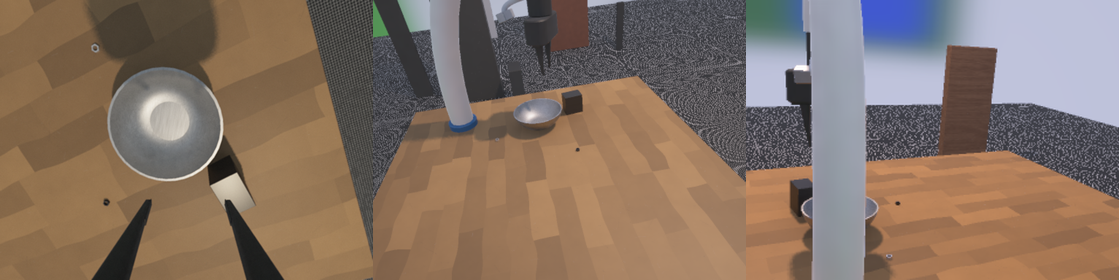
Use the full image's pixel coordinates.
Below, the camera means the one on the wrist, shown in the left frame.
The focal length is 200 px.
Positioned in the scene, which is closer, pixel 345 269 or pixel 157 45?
pixel 157 45

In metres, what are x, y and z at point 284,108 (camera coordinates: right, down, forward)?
(0.142, -0.044, 0.291)

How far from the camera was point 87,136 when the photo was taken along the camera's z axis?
12.56 inches

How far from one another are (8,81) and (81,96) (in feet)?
0.363

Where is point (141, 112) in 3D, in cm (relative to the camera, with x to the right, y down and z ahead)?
(-6.6, -4.0, 29.6)

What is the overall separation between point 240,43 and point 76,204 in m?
0.370

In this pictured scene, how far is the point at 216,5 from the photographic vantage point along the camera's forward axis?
0.259 meters

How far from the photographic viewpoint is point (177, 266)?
0.385 meters

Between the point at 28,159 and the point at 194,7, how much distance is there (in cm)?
34.9

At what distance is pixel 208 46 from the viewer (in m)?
0.273

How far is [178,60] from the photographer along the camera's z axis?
28.0 centimetres

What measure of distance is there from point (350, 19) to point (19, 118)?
3.634ft

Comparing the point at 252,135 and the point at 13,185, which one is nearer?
the point at 252,135

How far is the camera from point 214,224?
0.354 m

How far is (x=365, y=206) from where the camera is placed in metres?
1.015

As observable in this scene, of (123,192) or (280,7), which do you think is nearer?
(280,7)

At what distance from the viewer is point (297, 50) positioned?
269mm
